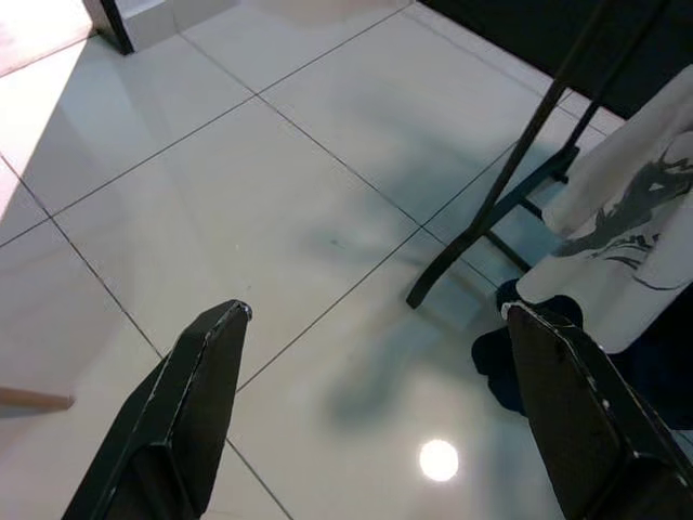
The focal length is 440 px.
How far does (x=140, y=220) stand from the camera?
0.88 meters

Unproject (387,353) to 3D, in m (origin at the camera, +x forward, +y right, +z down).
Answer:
(0.784, 0.068, 0.170)

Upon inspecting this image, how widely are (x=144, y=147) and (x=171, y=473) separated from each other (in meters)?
1.05

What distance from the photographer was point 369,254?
86.9 cm

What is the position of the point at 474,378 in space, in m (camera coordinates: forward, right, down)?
(0.774, 0.222, 0.212)

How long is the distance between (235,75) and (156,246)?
0.55 m

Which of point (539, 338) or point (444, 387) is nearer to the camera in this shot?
point (539, 338)

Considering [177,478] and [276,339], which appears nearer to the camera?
[177,478]

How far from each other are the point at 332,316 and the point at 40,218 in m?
0.62

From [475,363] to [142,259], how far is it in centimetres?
65.1

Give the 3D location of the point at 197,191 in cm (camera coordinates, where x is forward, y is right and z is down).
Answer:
(92.4, -31.7, -14.1)

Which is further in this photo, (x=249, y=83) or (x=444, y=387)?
(x=249, y=83)

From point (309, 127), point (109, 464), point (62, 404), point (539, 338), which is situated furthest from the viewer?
point (309, 127)

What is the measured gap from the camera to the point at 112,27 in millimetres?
1096

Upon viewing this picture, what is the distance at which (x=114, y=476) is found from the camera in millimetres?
60

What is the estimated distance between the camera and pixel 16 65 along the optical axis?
1.12 m

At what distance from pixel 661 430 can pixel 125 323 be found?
2.791 ft

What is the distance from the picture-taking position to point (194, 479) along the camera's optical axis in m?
0.07

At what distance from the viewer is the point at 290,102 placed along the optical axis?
109.4 centimetres

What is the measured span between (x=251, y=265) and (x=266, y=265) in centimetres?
2.8

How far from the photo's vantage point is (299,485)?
26.04 inches

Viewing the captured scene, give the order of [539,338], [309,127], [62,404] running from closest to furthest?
[539,338] < [62,404] < [309,127]

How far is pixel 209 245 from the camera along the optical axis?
2.806 ft
